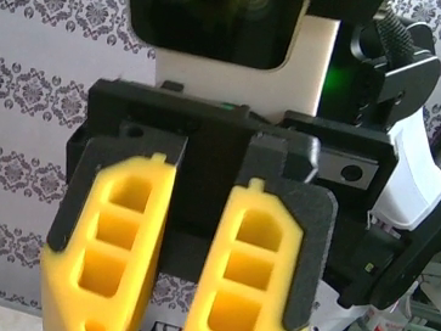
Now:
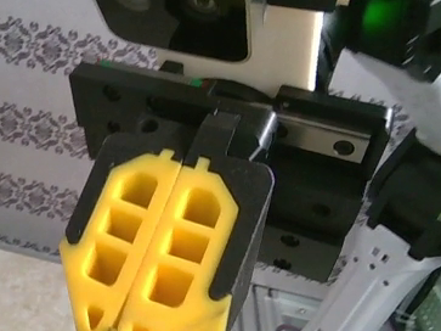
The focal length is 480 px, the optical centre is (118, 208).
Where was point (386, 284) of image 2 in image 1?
[317, 330]
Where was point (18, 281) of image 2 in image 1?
out of view
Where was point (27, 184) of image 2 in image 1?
out of view
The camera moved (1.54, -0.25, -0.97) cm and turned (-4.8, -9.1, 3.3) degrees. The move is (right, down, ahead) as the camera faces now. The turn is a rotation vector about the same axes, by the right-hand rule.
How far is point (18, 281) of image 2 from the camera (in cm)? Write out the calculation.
Match in image 1: out of view, so can't triangulate
Depth by eye: about 77.9 cm
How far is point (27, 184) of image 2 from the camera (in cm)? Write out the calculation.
Match in image 1: out of view, so can't triangulate
Depth by eye: about 85.0 cm
